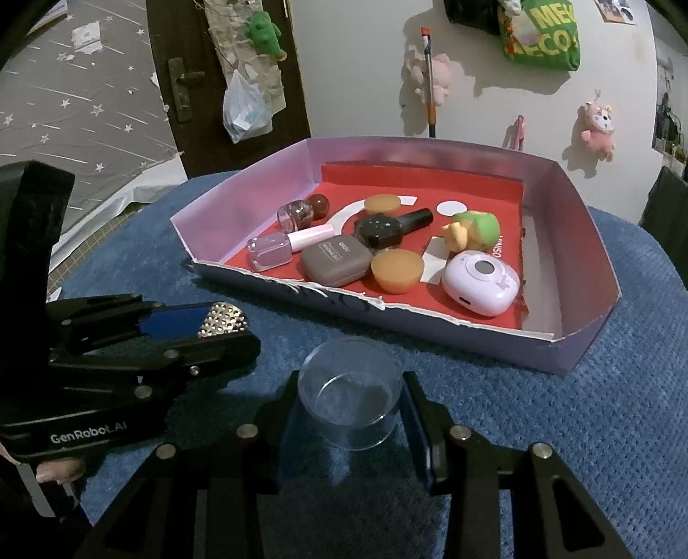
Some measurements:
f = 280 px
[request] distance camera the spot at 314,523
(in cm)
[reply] 9.2 cm
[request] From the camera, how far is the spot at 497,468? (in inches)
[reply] 2.2 in
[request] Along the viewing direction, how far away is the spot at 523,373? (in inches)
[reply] 5.2 in
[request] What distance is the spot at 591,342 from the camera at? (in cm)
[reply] 10.1 cm
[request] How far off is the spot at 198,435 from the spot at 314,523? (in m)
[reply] 0.086 m
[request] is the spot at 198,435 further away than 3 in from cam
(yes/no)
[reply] Yes
